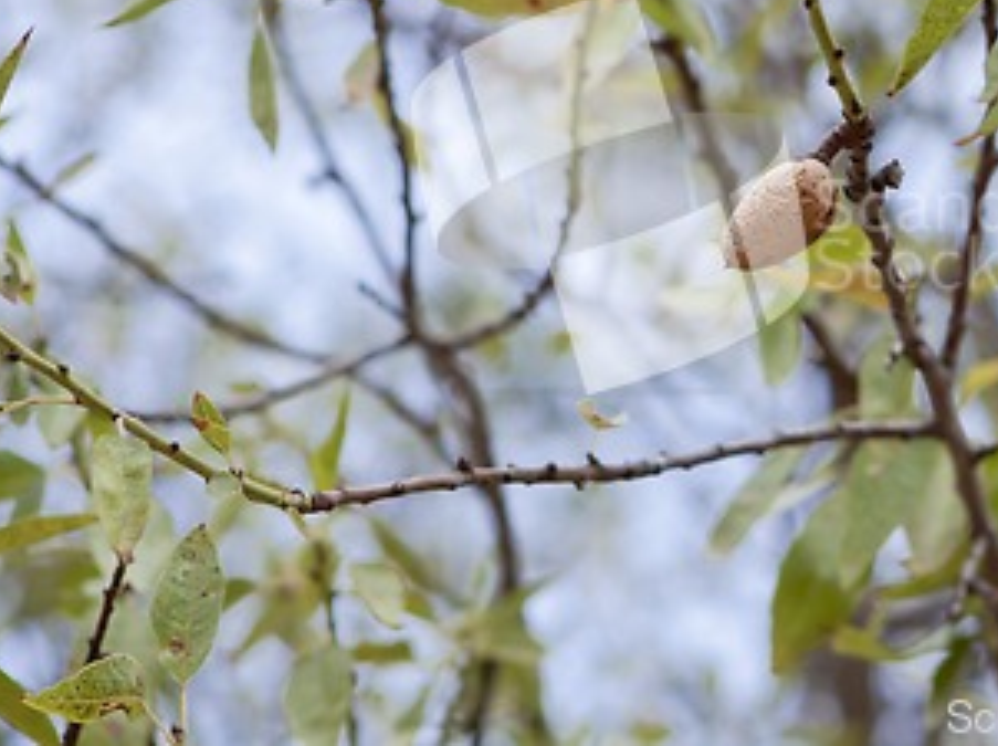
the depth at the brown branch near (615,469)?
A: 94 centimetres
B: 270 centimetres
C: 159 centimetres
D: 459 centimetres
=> A: 94 centimetres
